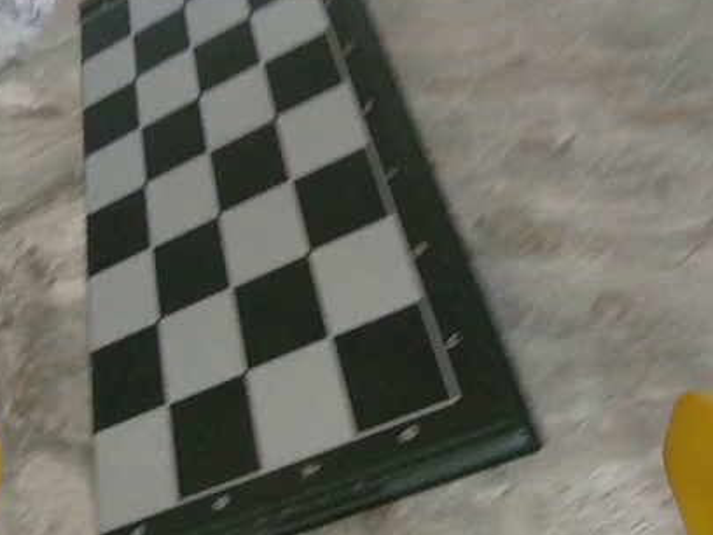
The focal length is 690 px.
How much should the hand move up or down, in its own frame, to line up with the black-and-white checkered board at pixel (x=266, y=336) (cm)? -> Down: 11.2 cm
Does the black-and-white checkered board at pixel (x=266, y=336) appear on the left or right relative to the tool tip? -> Left
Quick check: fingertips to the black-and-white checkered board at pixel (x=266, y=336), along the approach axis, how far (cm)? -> 16.0 cm
